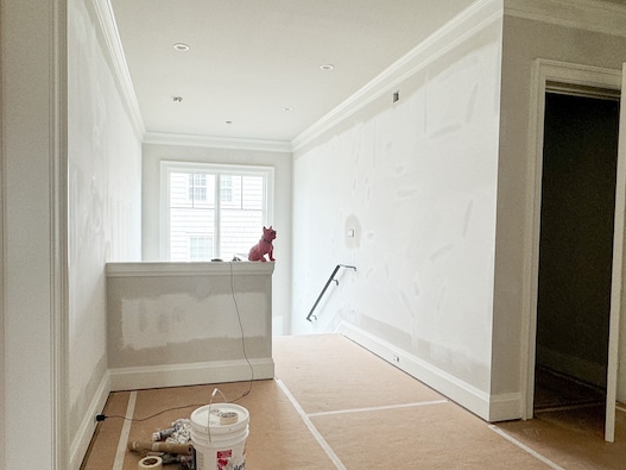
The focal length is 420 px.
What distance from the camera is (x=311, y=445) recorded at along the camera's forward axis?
99.6 inches

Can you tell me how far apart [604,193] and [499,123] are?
5.81ft

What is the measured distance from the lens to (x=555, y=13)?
3039 mm

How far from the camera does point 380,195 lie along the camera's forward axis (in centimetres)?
452

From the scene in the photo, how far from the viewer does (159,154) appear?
7.26 metres

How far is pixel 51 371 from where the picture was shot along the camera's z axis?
1756 mm

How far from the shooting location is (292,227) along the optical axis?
784 centimetres

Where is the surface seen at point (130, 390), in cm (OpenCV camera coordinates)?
(-146, 124, 327)

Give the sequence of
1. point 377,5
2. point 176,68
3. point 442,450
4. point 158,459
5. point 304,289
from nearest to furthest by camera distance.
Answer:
point 158,459
point 442,450
point 377,5
point 176,68
point 304,289

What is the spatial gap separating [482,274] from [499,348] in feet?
1.69

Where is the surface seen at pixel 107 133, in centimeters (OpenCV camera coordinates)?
(-173, -85, 349)

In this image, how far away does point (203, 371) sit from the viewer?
3.47 m

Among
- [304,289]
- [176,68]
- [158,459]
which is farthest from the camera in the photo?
[304,289]

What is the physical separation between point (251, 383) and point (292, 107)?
11.8 ft

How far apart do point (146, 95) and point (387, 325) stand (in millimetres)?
3921

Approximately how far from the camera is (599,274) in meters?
4.01

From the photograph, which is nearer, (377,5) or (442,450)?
(442,450)

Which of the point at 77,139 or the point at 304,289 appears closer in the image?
the point at 77,139

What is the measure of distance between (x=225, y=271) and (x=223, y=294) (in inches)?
7.6

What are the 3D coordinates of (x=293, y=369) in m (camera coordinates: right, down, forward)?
(-0.18, 1.27, 3.94)

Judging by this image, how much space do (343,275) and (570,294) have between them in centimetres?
244

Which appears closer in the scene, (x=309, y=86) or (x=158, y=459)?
(x=158, y=459)

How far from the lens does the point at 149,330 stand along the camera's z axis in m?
3.36
